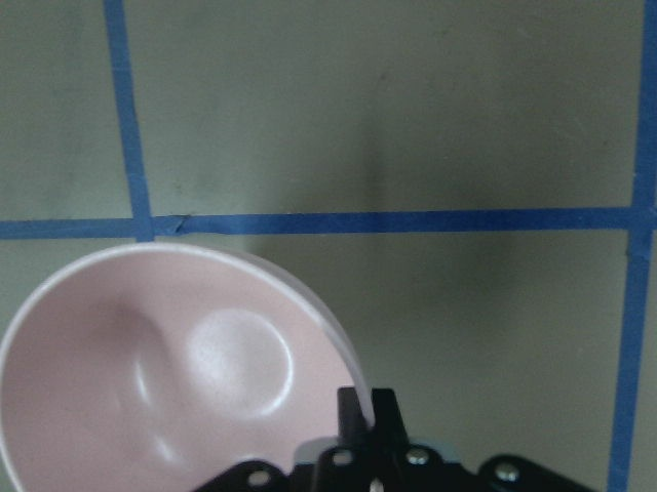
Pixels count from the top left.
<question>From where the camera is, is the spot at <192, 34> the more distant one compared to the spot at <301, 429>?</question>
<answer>yep</answer>
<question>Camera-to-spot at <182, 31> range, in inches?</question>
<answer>8.6</answer>
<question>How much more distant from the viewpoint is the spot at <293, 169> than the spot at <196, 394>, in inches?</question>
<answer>1.4</answer>
